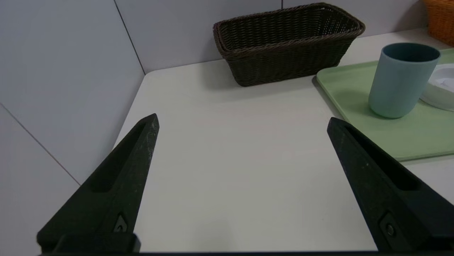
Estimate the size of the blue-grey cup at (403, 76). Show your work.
Real size ≈ 11.7 cm
Opposite edges: (392, 117), (413, 43)
Size in the image = √((413 − 392)² + (117 − 43)²) = 77 px
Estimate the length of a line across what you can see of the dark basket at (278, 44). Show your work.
Real size ≈ 27.4 cm
Opposite edges: (221, 55), (364, 30)
Size in the image = √((364 − 221)² + (55 − 30)²) = 145 px
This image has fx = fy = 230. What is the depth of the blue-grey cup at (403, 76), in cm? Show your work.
Depth = focal length × real size ÷ size in the image = 230 × 11.7 ÷ 77 = 34.9 cm
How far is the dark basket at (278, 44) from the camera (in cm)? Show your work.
Depth = focal length × real size ÷ size in the image = 230 × 27.4 ÷ 145 = 43.5 cm
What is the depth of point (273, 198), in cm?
30.5
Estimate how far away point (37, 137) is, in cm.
28.7
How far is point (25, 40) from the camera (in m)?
0.29
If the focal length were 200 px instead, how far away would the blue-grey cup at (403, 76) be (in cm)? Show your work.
Depth = focal length × real size ÷ size in the image = 200 × 11.7 ÷ 77 = 30.4 cm
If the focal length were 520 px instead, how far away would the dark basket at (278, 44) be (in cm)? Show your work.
Depth = focal length × real size ÷ size in the image = 520 × 27.4 ÷ 145 = 98.3 cm
